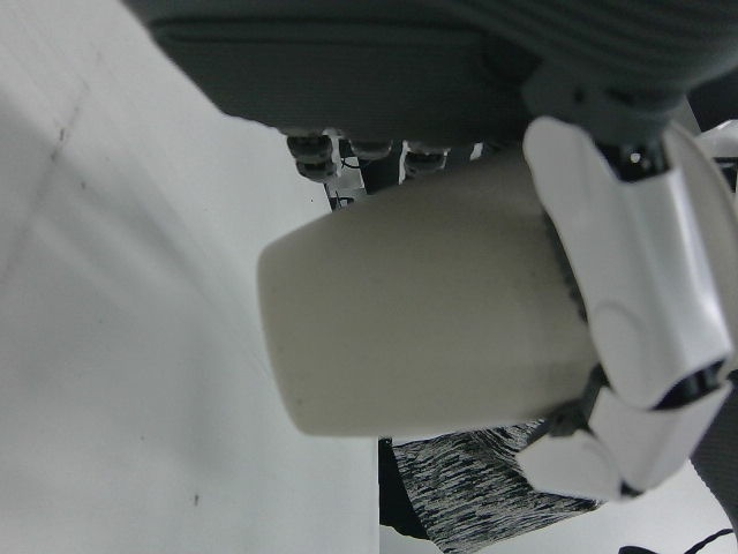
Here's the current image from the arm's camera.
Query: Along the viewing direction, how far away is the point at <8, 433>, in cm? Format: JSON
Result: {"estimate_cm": 21.0}
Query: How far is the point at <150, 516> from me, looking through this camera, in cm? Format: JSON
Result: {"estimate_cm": 30.5}
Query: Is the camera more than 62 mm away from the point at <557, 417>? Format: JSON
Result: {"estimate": true}
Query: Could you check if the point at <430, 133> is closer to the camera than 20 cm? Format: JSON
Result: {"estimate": true}
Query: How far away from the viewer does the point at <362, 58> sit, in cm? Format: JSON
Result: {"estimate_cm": 7.8}
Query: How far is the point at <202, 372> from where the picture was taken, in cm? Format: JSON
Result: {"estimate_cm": 38.4}
